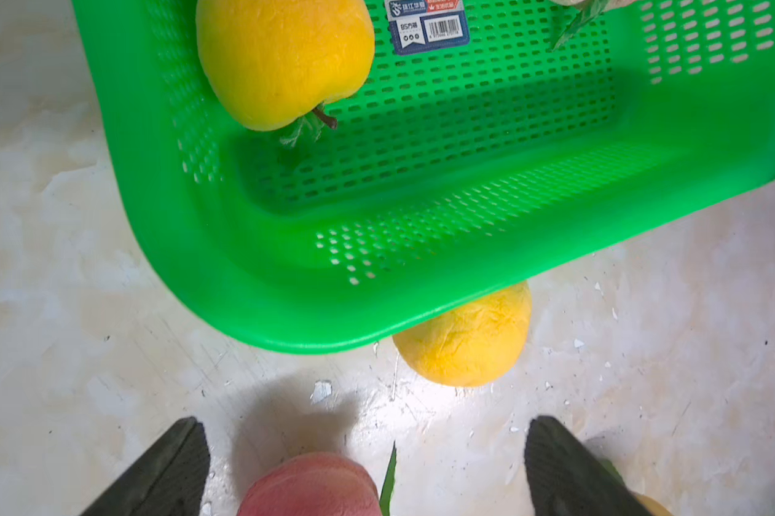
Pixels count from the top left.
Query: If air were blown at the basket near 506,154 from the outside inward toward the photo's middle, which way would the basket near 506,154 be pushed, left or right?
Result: Left
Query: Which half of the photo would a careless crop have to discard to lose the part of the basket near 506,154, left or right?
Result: Right
